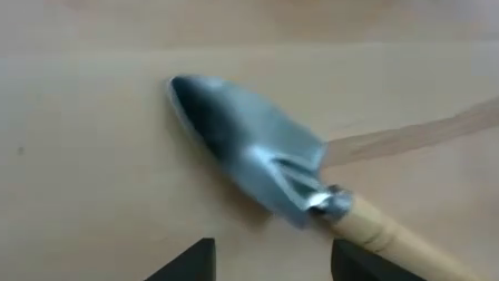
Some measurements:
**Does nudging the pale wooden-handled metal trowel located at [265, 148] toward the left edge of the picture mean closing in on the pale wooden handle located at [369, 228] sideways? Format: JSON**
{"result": "no"}

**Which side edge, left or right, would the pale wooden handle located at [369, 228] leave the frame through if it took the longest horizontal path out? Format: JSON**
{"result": "left"}

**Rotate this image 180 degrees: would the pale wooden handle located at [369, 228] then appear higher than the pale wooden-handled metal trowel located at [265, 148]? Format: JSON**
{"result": "yes"}

